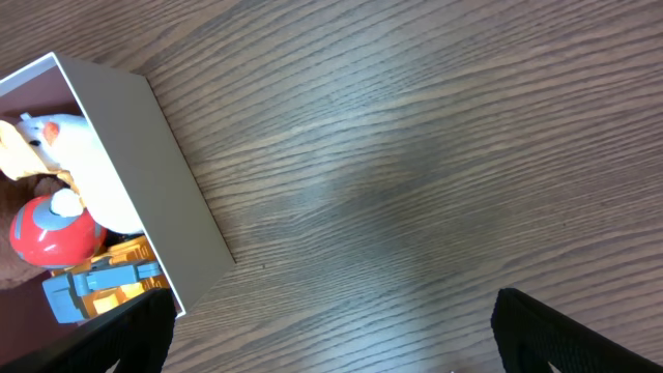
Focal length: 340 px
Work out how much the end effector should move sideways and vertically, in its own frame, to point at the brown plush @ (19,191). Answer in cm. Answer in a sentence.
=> To center the brown plush @ (19,191) on the tool axis, the gripper moves 24cm to the left and 4cm down.
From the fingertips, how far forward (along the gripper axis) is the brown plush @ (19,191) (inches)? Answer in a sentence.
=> The approach depth from the fingertips to the brown plush @ (19,191) is about 6in.
